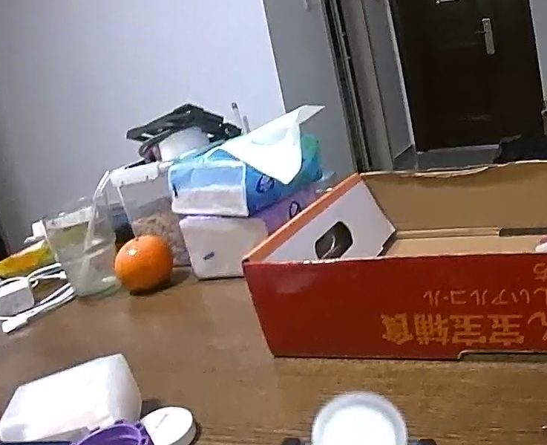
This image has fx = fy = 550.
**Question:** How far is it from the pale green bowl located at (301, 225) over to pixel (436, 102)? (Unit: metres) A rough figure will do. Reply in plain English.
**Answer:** This photo doesn't show any pale green bowl.

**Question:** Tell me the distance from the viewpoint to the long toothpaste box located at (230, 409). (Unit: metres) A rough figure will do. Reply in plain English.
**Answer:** I don't see the long toothpaste box anywhere in the frame.

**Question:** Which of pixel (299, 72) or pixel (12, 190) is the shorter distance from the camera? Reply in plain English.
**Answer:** Pretty sure it's pixel (299, 72).

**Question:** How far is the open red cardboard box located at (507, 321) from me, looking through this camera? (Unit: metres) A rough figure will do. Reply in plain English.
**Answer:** Around 0.3 m.

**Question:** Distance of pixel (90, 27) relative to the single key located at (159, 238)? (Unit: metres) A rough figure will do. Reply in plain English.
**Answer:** This photo doesn't show any single key.

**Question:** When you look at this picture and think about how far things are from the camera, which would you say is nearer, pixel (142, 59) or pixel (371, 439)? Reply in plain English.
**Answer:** Pretty sure it's pixel (371, 439).

